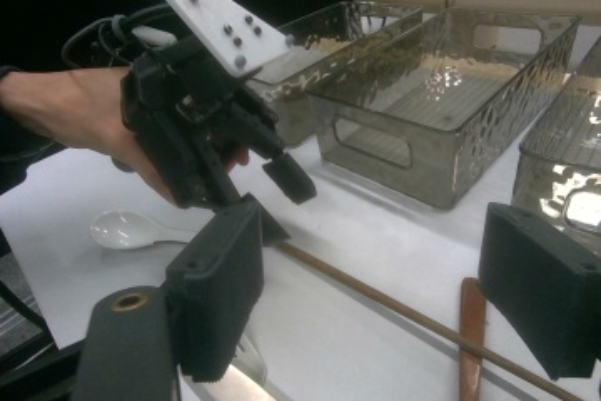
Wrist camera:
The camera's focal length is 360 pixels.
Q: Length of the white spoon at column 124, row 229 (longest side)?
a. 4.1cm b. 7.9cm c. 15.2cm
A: b. 7.9cm
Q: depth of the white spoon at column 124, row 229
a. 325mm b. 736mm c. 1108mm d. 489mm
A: a. 325mm
